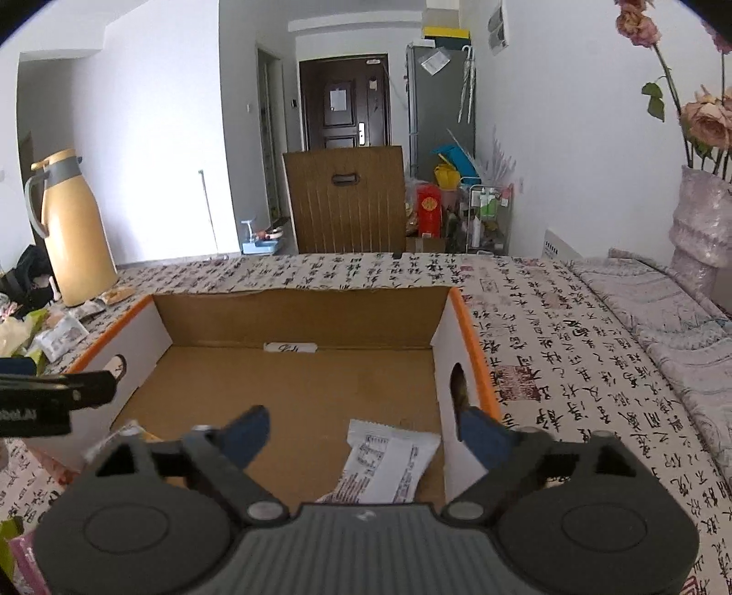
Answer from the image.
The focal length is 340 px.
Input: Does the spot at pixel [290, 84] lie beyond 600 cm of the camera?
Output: No
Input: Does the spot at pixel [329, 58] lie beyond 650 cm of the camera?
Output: No
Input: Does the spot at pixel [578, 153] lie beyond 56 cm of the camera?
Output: Yes
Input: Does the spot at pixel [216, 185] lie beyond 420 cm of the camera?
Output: No
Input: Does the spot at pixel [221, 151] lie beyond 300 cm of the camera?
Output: No
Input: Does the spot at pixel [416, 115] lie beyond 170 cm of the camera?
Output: Yes
